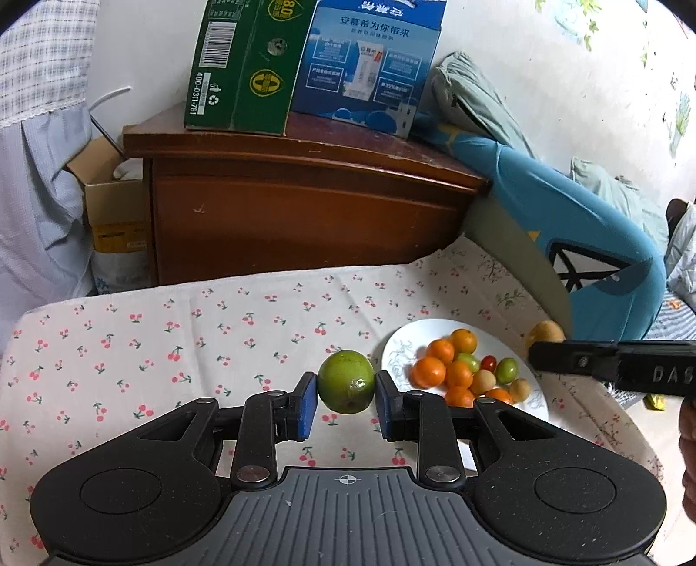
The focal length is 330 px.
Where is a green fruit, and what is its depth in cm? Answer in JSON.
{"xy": [346, 374], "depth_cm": 14.3}
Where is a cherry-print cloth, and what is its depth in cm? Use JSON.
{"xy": [88, 370], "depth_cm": 22.2}
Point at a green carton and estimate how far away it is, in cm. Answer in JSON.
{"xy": [250, 46], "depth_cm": 24.4}
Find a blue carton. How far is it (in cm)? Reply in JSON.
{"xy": [368, 54], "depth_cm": 46.7}
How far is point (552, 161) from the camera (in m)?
0.880
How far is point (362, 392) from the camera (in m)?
0.142
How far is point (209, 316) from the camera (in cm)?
31.8
